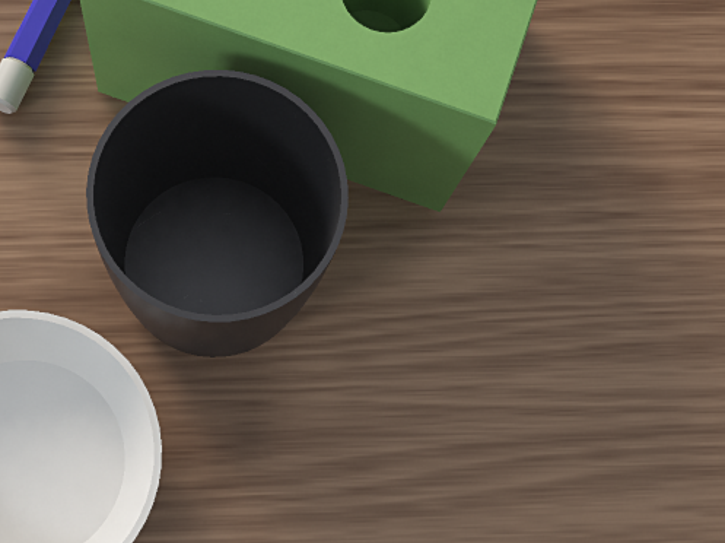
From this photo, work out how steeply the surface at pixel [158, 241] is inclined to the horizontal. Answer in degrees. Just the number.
0

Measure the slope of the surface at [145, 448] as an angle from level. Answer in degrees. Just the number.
66

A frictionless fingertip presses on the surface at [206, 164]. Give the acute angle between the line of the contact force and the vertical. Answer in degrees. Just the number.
85

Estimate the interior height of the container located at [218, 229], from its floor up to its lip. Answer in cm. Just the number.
6.7

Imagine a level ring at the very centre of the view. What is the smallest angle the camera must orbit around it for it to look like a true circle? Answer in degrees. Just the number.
15

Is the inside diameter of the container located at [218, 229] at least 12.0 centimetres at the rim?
No.

